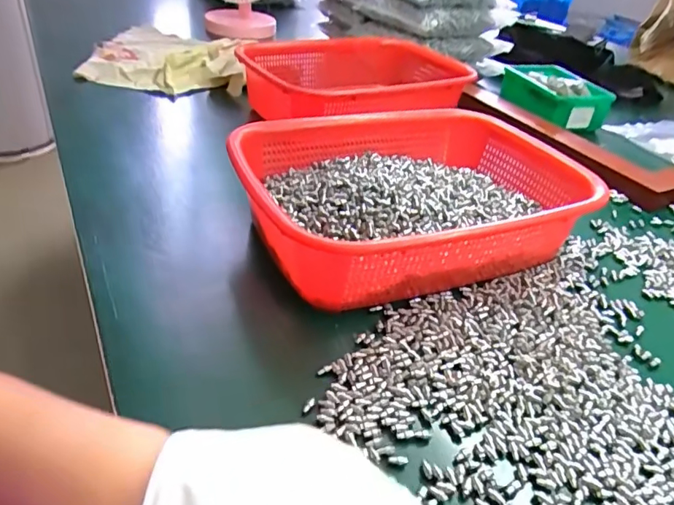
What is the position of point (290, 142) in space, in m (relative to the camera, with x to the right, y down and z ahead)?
(-0.042, -0.100, 0.468)

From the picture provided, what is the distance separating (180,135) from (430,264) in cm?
59.9

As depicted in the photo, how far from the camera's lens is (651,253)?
469mm

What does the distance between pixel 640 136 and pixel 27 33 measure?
1.557 meters

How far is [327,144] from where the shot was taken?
48.8cm

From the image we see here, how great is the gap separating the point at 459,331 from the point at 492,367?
0.116 ft

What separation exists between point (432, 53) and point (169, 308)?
26.45 inches

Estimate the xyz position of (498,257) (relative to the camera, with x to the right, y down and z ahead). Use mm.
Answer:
(124, 4, 391)

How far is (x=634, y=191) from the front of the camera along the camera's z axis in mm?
568

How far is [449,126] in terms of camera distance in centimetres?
52.7

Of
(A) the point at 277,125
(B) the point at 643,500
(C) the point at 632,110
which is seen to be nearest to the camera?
(B) the point at 643,500

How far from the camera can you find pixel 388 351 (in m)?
0.336

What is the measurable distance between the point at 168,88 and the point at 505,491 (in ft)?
2.083

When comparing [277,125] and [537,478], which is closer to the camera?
[537,478]

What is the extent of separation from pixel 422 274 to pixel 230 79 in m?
0.469

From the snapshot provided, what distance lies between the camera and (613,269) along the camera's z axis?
0.449 m

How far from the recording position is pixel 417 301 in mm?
382

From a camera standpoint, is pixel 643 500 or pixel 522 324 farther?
pixel 522 324

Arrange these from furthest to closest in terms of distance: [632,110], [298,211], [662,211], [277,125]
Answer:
1. [632,110]
2. [662,211]
3. [277,125]
4. [298,211]

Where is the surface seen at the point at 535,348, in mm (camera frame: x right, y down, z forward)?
(137, 66, 352)

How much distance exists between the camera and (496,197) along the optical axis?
1.580 ft

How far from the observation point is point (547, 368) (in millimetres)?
332

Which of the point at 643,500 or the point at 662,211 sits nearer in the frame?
the point at 643,500
